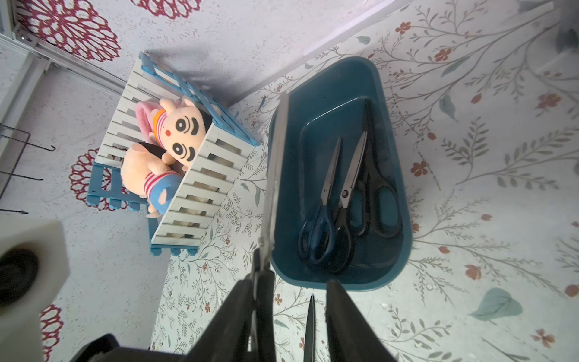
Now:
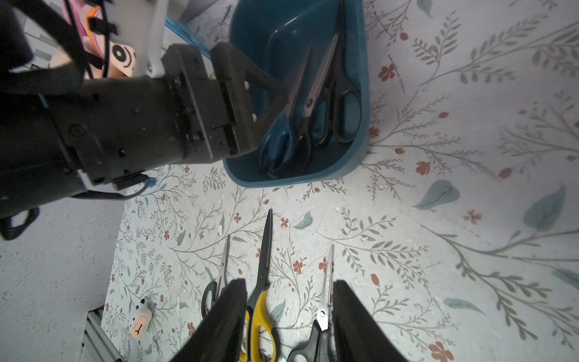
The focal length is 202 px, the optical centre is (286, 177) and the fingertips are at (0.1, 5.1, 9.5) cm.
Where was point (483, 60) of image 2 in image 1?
[519, 166]
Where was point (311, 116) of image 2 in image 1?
[348, 207]
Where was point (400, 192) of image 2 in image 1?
[452, 295]
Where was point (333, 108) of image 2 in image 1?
[369, 201]
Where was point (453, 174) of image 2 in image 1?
[510, 283]
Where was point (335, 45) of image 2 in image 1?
[364, 141]
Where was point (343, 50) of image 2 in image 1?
[372, 145]
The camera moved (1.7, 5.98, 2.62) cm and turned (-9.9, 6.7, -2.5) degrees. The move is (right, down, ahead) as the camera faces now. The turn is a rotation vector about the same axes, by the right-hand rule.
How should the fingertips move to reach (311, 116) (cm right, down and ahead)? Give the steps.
Same point in image 1: (348, 207)
Lens distortion: small, but non-square pixels can throw off triangulation
Estimated depth: about 24.2 cm
Right of the camera: about 3.0 cm
Down from the camera: about -6.7 cm
Offset = (right, down, depth) - fingertips = (3.0, -6.7, 24.2) - (0.1, 5.1, 9.5) = (2.9, -11.8, 14.7) cm
If I closed now, would that point be between the fingertips? no
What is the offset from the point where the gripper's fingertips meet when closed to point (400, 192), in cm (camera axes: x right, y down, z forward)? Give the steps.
Same point in image 1: (452, 295)
Lens distortion: small, but non-square pixels can throw off triangulation
Estimated depth: about 19.0 cm
Right of the camera = (x - centre x) * depth / focal length = (400 - 286) * 19.0 / 202 = 10.7 cm
Down from the camera = (y - centre y) * depth / focal length = (192 - 177) * 19.0 / 202 = 1.4 cm
Offset = (right, down, depth) - fingertips = (10.7, 1.4, 19.0) - (0.1, 5.1, 9.5) = (10.6, -3.7, 9.5) cm
If I closed now, would that point be between the fingertips? no
